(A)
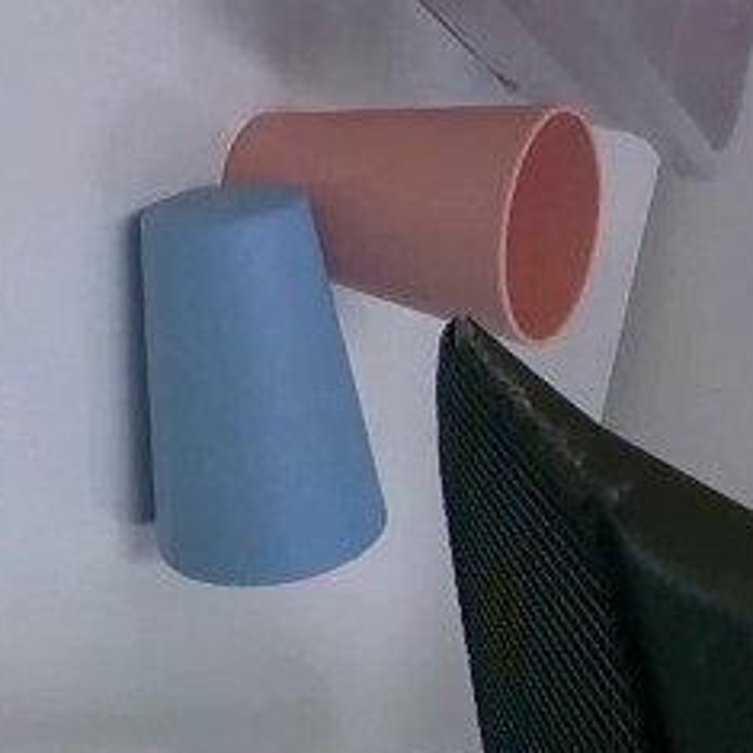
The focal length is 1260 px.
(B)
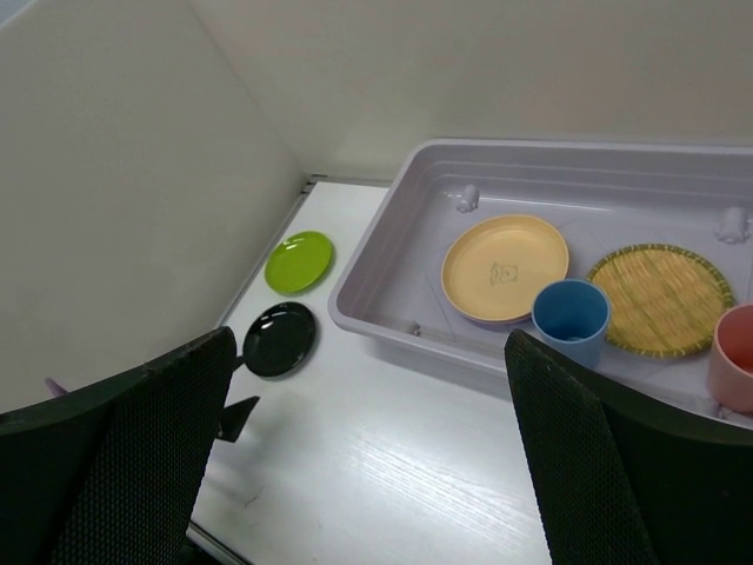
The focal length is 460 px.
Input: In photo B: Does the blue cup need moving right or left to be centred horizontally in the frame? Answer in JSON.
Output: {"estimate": "left"}
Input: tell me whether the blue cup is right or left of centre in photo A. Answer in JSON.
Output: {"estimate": "left"}
